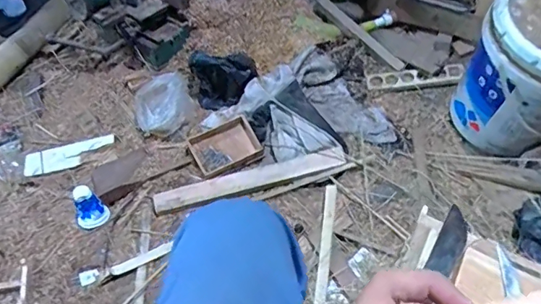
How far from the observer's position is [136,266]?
37.97 inches

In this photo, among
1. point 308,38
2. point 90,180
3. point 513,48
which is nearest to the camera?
point 513,48

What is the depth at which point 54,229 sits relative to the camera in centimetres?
102.7

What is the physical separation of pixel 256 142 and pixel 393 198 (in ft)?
1.15

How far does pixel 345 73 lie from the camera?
1.29m

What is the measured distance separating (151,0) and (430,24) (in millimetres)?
829

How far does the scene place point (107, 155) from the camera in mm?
1154

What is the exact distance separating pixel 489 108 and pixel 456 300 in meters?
0.98

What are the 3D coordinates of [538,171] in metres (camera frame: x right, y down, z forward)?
(0.634, 0.047, 1.073)

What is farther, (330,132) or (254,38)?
(254,38)

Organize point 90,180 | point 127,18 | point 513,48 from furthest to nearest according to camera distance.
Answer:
point 127,18 > point 90,180 > point 513,48

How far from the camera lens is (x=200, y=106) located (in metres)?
1.24

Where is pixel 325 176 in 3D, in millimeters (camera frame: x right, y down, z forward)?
(132, 58, 1086)

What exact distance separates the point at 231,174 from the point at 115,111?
396mm

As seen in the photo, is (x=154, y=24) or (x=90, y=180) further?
(x=154, y=24)

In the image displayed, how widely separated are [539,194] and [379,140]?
378 millimetres

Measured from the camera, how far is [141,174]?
3.548ft

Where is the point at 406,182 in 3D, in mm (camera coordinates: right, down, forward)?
(321, 72, 1070)

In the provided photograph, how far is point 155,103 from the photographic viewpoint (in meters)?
1.18

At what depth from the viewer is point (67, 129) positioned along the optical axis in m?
1.20

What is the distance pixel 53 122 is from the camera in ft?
4.16

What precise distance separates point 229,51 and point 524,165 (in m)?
0.83
